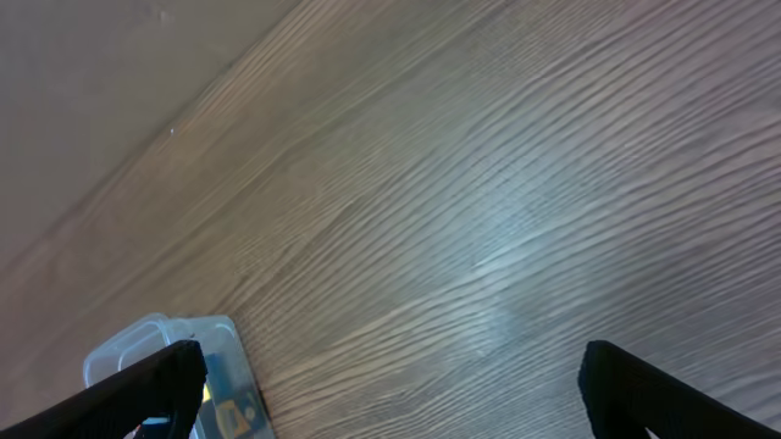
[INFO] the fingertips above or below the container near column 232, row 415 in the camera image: Above
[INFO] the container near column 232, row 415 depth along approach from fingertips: 8.2 in
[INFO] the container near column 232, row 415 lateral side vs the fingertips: Left
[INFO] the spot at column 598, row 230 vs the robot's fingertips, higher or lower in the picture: Higher
